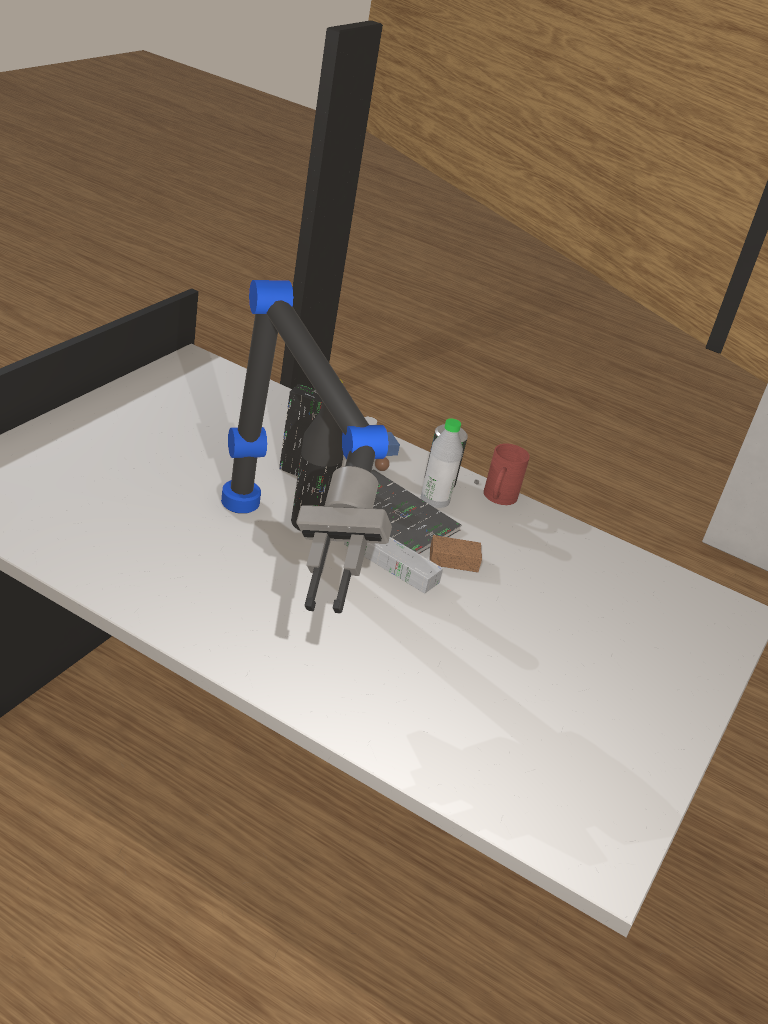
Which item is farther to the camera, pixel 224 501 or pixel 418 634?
pixel 224 501

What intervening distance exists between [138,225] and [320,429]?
345.3cm

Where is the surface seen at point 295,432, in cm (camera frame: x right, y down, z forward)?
(-17.1, -15.4, 213.8)

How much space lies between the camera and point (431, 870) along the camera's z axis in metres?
2.391

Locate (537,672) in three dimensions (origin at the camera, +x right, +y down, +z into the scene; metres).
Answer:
(0.254, 0.266, 1.831)

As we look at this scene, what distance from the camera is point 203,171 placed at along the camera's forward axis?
5.754 meters

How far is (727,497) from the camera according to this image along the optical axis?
3.532 metres

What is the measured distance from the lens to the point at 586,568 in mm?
2098

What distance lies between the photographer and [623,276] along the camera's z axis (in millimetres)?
5332

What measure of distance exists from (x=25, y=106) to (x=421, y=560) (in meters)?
5.188

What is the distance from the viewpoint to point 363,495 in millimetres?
1686

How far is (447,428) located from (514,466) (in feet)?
0.562

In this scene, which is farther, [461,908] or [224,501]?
[461,908]

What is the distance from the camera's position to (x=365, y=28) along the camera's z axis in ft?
10.798

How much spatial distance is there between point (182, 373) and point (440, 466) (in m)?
0.676

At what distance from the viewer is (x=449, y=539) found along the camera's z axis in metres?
2.042

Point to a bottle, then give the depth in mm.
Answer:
(443,466), 2126 mm

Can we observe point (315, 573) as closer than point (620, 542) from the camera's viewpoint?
Yes

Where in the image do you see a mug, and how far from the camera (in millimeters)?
(506, 474), 2189 millimeters
